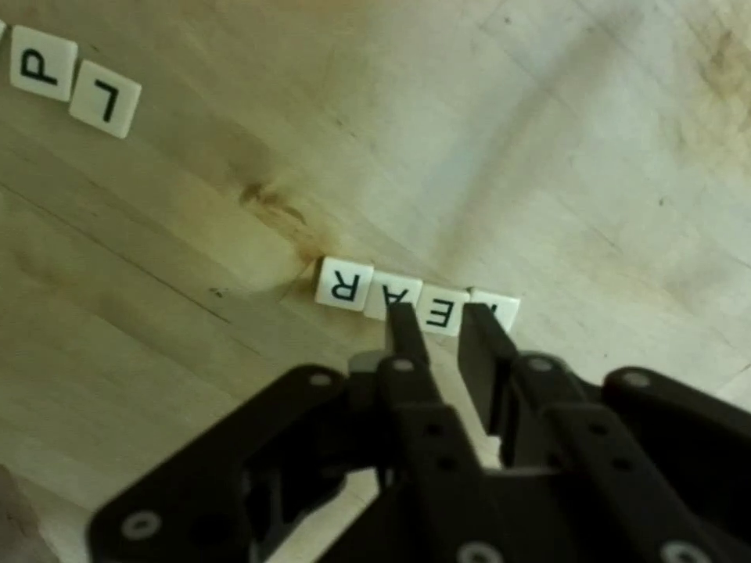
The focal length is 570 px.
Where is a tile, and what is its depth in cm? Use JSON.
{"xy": [107, 92], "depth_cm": 18.3}
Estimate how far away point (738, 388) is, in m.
0.23
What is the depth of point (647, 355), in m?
0.23
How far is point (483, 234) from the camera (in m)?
0.21
